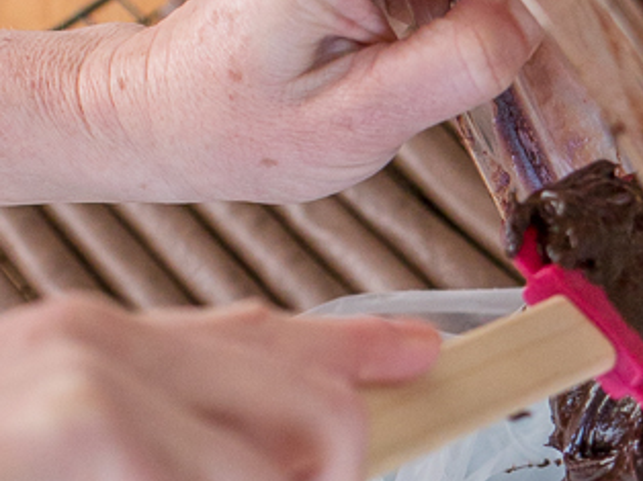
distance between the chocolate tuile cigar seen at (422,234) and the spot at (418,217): 8mm
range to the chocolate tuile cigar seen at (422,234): 837mm
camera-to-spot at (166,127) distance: 668mm
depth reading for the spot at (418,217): 841mm
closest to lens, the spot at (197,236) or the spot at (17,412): the spot at (17,412)
